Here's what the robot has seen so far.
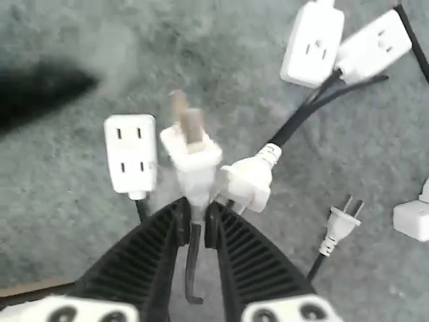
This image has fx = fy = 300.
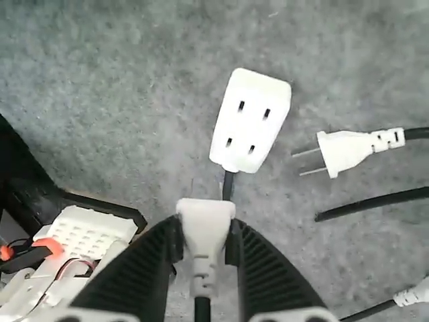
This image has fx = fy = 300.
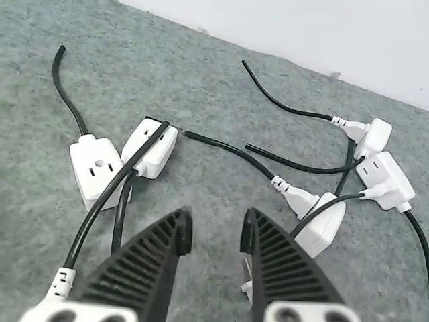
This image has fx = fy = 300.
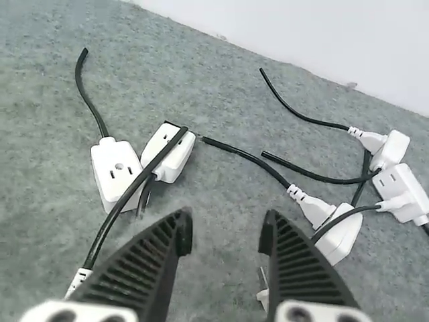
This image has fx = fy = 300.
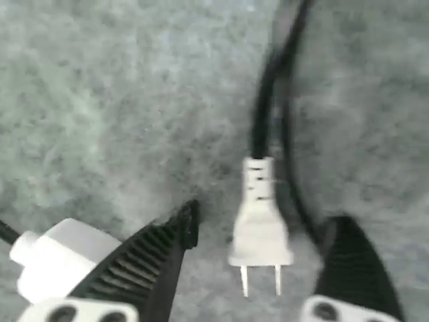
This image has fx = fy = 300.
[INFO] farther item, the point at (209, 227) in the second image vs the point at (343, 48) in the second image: The point at (343, 48) in the second image
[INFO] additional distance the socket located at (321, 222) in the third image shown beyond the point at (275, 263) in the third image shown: 12.2 centimeters
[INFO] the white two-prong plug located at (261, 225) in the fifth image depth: 10.5 centimeters
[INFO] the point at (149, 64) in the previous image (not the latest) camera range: 32.5 centimeters
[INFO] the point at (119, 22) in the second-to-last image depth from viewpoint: 35.7 centimeters
